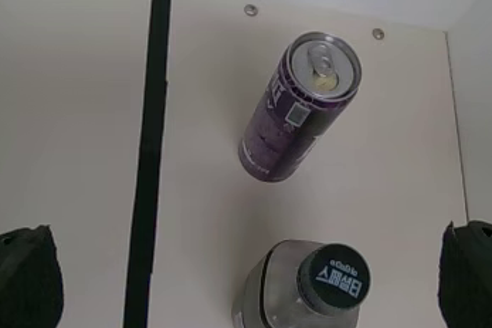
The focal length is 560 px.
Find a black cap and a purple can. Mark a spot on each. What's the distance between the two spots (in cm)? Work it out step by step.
Black cap: at (335, 276), depth ≈ 31.8 cm
Purple can: at (315, 80), depth ≈ 37.7 cm
Gap in the image plane ≈ 12.5 cm
Depth gap = 37.7 − 31.8 = 5.9 cm
Total distance = √(gap in the image plane² + depth gap²) = √(12.5² + 5.9²) = 13.8 cm
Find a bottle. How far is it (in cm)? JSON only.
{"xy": [304, 293], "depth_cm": 31.9}
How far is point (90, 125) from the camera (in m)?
0.476
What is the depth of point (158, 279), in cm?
45.2
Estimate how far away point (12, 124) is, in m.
0.457
